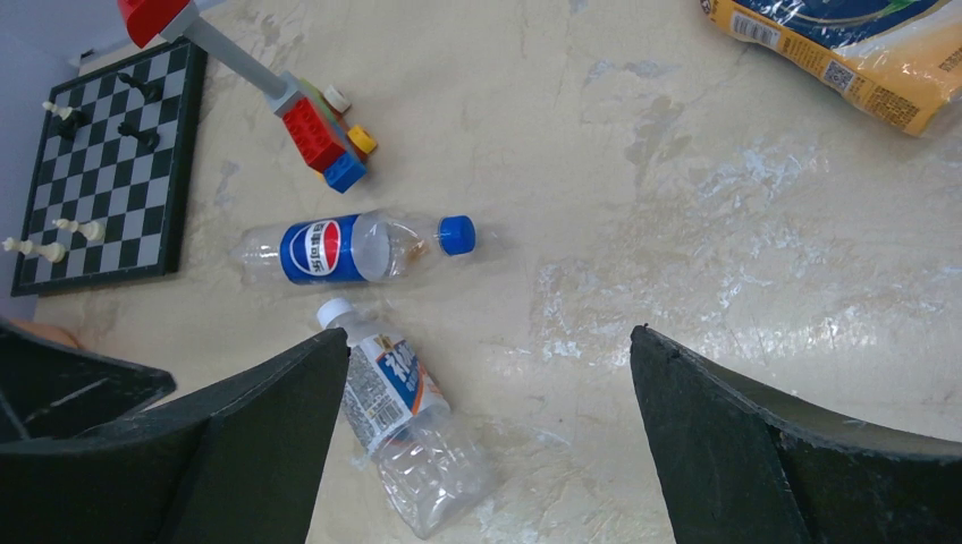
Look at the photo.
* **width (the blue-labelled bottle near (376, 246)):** 54 mm
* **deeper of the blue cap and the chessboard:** The chessboard
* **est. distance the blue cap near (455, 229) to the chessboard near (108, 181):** 526 mm
